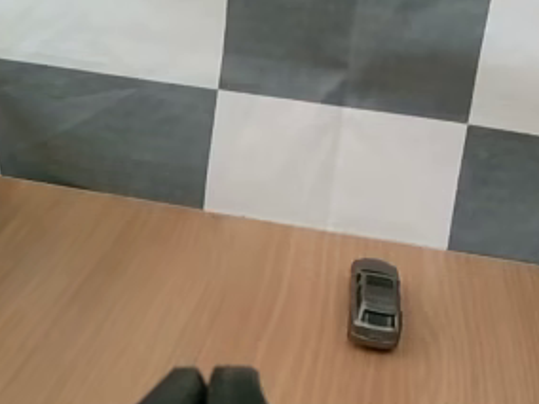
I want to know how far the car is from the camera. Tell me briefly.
Around 14.4 inches.
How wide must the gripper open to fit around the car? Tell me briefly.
roughly 1.0 inches
